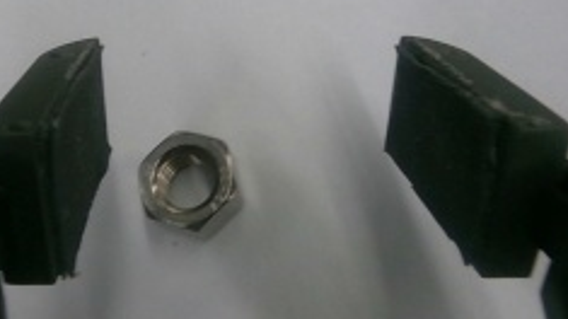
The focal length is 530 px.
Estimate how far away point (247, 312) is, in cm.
11.2
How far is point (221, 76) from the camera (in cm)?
13.7
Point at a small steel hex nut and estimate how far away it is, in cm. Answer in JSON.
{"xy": [184, 151], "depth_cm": 11.7}
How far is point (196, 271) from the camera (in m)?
0.117
